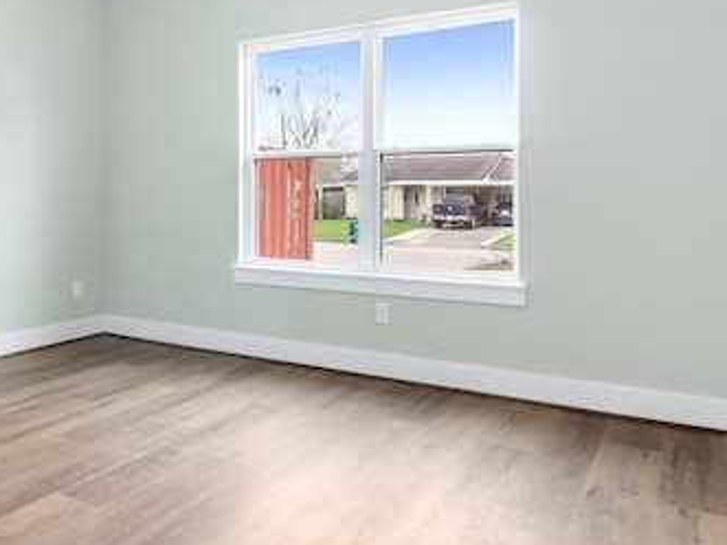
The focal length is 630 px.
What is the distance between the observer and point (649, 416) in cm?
324

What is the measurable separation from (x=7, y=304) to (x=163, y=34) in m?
2.17

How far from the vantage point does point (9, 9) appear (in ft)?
12.3

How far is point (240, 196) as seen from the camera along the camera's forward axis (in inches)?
165

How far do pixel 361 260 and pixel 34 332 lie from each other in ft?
7.61

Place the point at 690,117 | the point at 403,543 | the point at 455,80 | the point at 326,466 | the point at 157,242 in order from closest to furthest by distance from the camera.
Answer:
the point at 403,543 < the point at 326,466 < the point at 690,117 < the point at 455,80 < the point at 157,242

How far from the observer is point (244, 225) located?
167 inches

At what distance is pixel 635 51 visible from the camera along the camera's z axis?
3.14 meters

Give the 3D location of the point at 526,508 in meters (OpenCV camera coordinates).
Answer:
(0.53, 0.79, 2.30)

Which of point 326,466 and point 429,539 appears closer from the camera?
point 429,539

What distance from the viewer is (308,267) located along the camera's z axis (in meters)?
4.09

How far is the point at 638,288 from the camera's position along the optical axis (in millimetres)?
3228

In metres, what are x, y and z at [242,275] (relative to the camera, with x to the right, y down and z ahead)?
(-0.83, 0.02, 4.17)

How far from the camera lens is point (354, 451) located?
2.71m

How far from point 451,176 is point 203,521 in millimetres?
2328

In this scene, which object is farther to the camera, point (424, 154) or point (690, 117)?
point (424, 154)

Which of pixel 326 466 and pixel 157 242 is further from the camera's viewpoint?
pixel 157 242

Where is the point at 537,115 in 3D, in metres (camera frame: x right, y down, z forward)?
(0.86, -0.81, 3.34)

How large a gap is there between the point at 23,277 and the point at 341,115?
241cm

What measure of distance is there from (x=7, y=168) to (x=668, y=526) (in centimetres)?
396

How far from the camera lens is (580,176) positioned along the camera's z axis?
3.29m

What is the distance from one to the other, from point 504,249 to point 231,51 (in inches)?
85.9

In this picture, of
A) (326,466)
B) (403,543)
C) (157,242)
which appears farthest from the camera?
(157,242)
